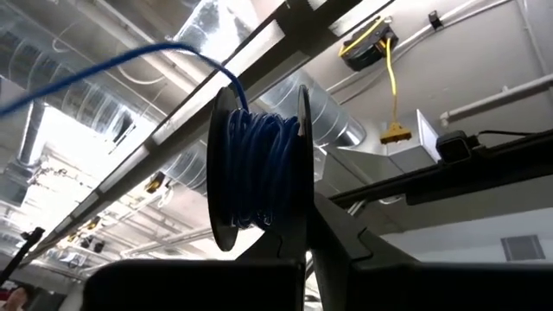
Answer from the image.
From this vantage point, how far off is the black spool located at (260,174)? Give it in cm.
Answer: Approx. 11.2cm.
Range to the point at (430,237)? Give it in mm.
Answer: Approx. 3175mm.
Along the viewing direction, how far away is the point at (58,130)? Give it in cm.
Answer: Approx. 291.0cm.
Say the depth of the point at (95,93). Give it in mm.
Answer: Approx. 2089mm.
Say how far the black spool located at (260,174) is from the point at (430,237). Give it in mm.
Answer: Approx. 3641mm.
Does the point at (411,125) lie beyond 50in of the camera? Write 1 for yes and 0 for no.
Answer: 1
